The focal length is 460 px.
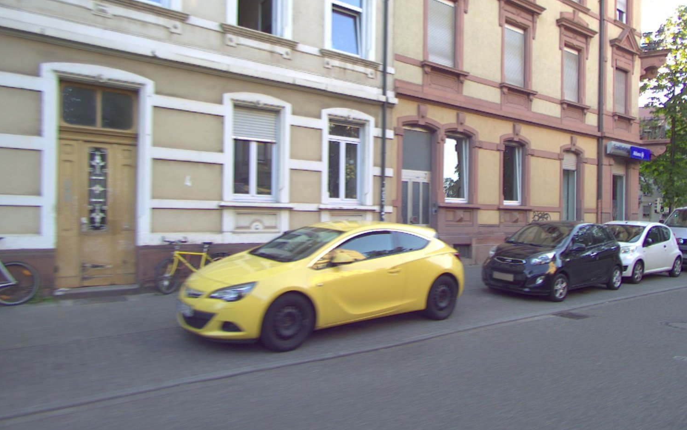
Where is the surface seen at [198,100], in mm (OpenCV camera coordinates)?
(-2920, -2219, 9353)

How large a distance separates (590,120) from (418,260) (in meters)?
14.3

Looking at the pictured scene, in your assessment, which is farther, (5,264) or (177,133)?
(177,133)

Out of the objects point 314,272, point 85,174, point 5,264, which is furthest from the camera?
point 85,174

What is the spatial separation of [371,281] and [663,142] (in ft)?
76.2

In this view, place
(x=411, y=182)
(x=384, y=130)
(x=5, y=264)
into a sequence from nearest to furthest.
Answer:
(x=5, y=264) < (x=384, y=130) < (x=411, y=182)

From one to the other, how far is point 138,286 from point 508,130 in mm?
11665

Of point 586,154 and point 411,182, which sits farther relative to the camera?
point 586,154

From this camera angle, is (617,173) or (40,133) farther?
(617,173)

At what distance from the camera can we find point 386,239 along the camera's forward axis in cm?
643

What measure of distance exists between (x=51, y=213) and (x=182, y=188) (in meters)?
2.21

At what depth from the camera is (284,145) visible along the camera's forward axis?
10.4 meters

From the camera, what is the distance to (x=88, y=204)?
342 inches

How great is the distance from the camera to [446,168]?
15701 millimetres

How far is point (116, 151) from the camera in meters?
8.85

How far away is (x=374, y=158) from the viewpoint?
1179cm

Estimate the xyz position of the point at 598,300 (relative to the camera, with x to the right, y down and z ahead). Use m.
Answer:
(4.76, 1.52, 8.26)

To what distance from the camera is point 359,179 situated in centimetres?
1174

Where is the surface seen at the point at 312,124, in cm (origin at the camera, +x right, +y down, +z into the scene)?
(-72, -204, 1075)

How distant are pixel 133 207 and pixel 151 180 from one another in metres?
0.62

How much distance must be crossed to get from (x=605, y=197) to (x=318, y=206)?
42.9 ft

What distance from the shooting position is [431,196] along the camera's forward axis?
13.1 m

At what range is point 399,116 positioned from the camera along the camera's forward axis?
12165 mm
